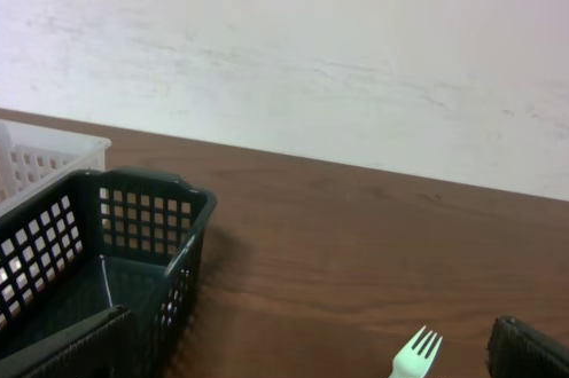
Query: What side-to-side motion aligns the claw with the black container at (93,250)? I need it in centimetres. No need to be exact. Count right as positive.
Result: -20
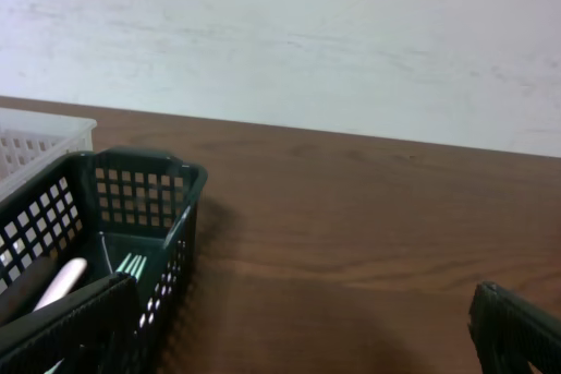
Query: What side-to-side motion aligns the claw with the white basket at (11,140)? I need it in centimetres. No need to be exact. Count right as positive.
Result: -30
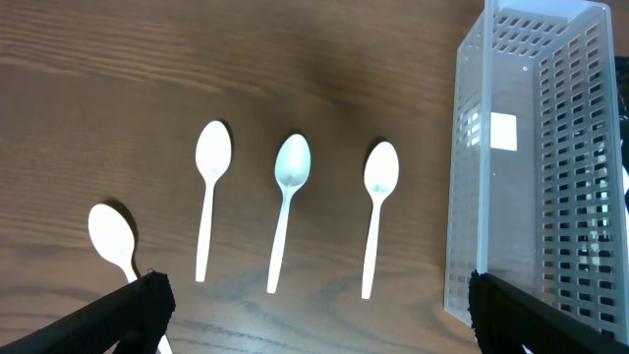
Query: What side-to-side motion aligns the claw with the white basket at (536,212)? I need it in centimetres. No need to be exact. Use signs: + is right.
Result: +25
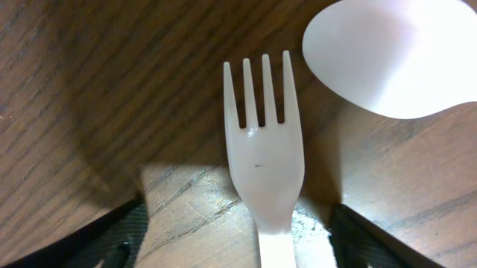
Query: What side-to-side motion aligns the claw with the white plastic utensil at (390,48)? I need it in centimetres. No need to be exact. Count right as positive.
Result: +5
